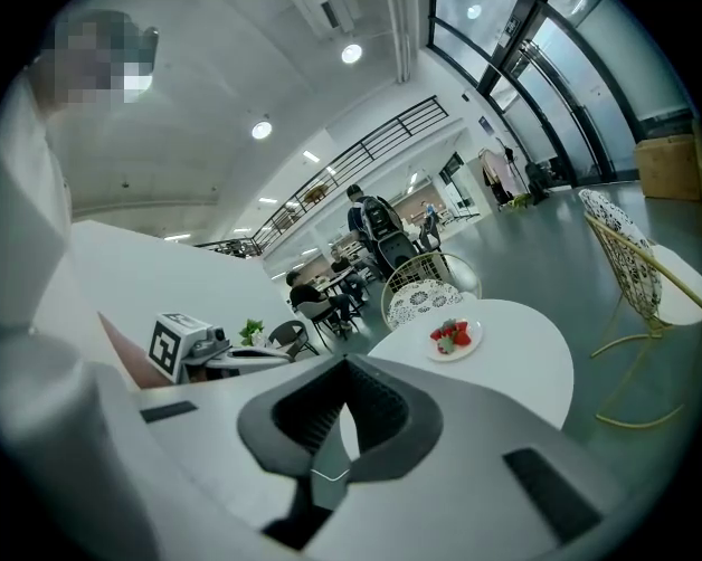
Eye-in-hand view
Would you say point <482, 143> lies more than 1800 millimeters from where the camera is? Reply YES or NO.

YES

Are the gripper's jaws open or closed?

The gripper's jaws are open, with a gap between them.

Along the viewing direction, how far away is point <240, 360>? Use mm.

The camera is 183 millimeters from point <240, 360>.

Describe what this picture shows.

A wide-angle view over a gripper shows a table with a plate of red fruit, wire chairs with patterned covers, and people in a large indoor space with an upper-level railing and glass doors.

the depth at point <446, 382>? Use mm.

It's about 64 millimeters away.

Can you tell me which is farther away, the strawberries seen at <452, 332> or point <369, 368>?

The strawberries seen at <452, 332>, by depth.

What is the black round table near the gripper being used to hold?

The round table is white rather than black, and it holds a plate with red items on it.

